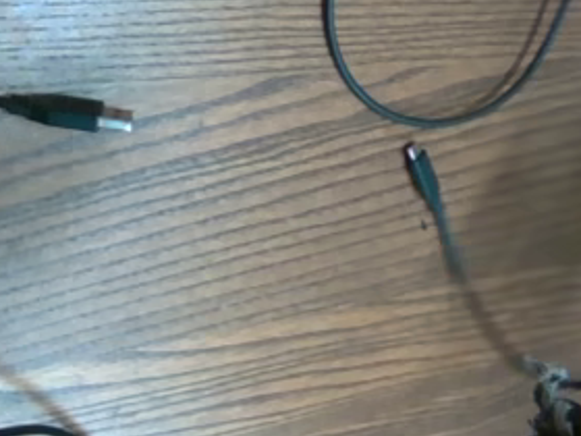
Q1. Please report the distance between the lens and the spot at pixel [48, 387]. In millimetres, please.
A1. 293 mm

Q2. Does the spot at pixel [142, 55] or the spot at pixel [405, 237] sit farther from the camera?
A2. the spot at pixel [405, 237]

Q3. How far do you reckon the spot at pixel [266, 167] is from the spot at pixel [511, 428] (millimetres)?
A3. 244 mm

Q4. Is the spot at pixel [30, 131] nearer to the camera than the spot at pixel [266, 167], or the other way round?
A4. the spot at pixel [30, 131]

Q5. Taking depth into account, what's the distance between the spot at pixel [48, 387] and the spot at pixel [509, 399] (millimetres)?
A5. 278 mm

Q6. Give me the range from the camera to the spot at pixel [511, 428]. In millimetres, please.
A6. 439 mm

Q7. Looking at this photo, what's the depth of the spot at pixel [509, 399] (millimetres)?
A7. 431 mm

